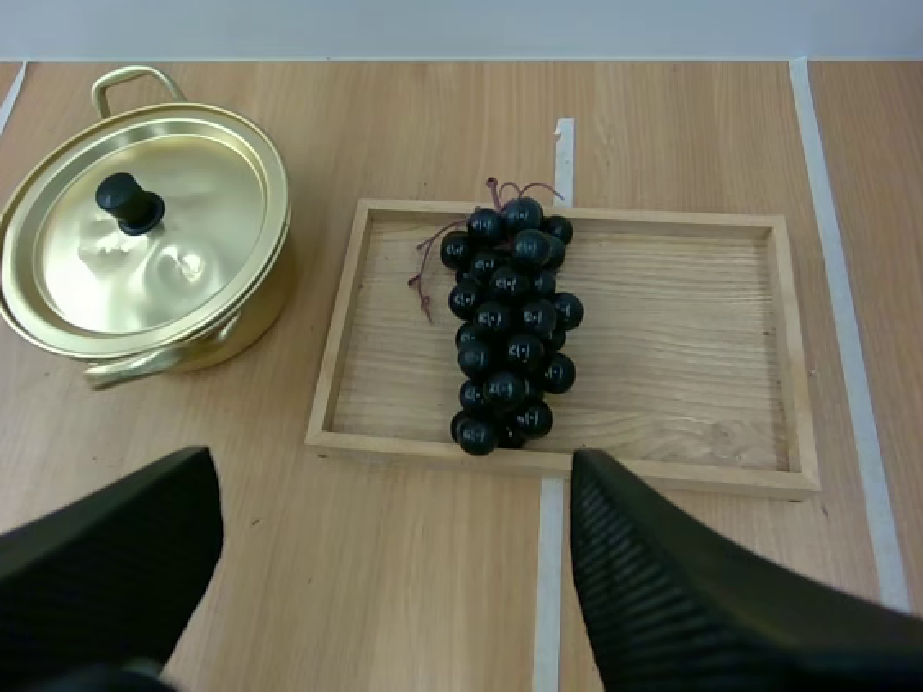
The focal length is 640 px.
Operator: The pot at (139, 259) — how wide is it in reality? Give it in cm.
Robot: About 16.9 cm
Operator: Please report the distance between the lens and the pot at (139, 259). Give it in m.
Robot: About 0.341 m
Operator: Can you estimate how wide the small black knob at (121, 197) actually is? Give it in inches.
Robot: About 0.8 in
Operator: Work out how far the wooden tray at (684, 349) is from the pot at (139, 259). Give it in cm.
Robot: About 30.4 cm
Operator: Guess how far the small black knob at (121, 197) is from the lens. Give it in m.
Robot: About 0.327 m
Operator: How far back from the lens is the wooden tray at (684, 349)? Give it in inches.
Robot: About 14.1 in
